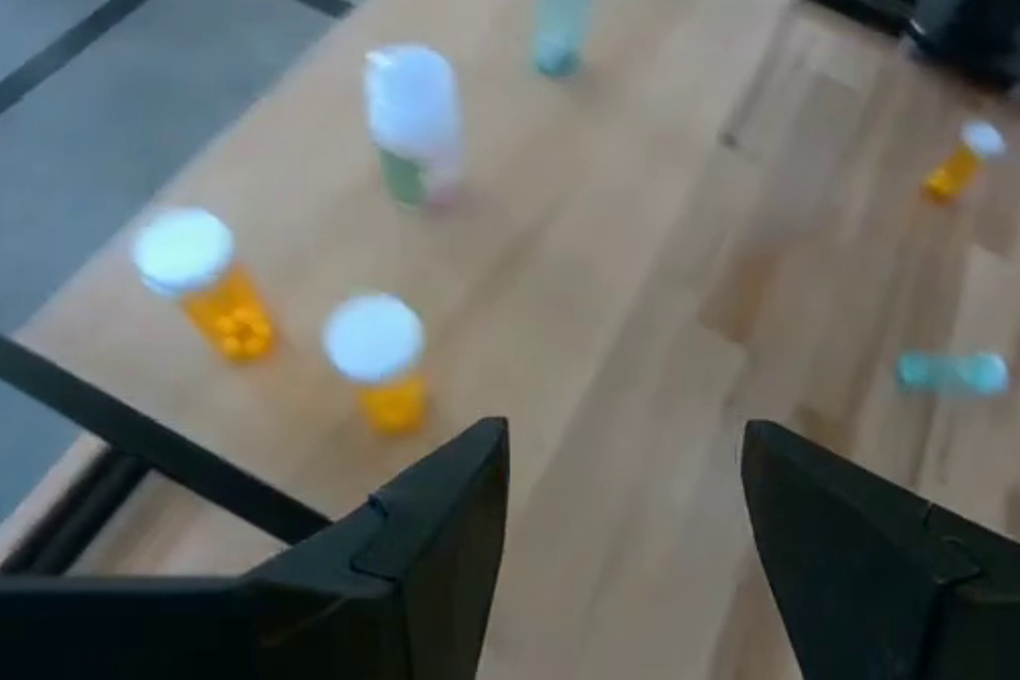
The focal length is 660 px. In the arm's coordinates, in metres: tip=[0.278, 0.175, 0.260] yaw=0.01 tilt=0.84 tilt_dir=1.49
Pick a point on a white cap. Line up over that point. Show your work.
White cap: pixel (375, 341)
Going straight down, the gripper lands at: (546, 613)
Error right in the image ≈ -0.060 m
Error up in the image ≈ 0.051 m
Image right, in the arm's axes = (cos(yaw), sin(yaw)) = (cos(0.01), sin(0.01)) = (1.000, 0.010)
Image up, in the arm's axes = (-sin(yaw), cos(yaw)) = (-0.010, 1.000)
Move = error right × image right + error up × image up = -0.060 × (1.000, 0.010) + 0.051 × (-0.010, 1.000) = (-0.061, 0.050) m
New position = tip + move = (0.278, 0.175) + (-0.061, 0.050) = (0.217, 0.225) m
Distance to move = √((-0.061)² + 0.050²) = 0.079 m
Lined up to begin with (within 0.02 m)? 0.079 ≥ 0.02, so no
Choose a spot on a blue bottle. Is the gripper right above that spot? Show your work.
Blue bottle: pixel (563, 17)
Going straight down, the gripper lands at: (546, 613)
Error right in the image ≈ -0.008 m, after correcting for the viewing angle (in raw pixels, the point is right of the landing spot)
Error up in the image ≈ 0.238 m
Image right, in the arm's axes = (cos(yaw), sin(yaw)) = (cos(0.01), sin(0.01)) = (1.000, 0.010)
Image up, in the arm's axes = (-sin(yaw), cos(yaw)) = (-0.010, 1.000)
Move = error right × image right + error up × image up = -0.008 × (1.000, 0.010) + 0.238 × (-0.010, 1.000) = (-0.010, 0.238) m
New position = tip + move = (0.278, 0.175) + (-0.010, 0.238) = (0.268, 0.413) m
Distance to move = √((-0.010)² + 0.238²) = 0.238 m
Lined up (within 0.02 m)? 0.238 ≥ 0.02, so no
